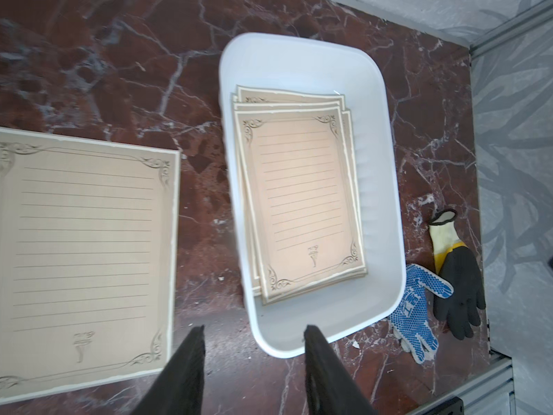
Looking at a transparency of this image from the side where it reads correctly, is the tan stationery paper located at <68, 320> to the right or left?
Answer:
left
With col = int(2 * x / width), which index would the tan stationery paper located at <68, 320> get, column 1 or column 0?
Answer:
column 0
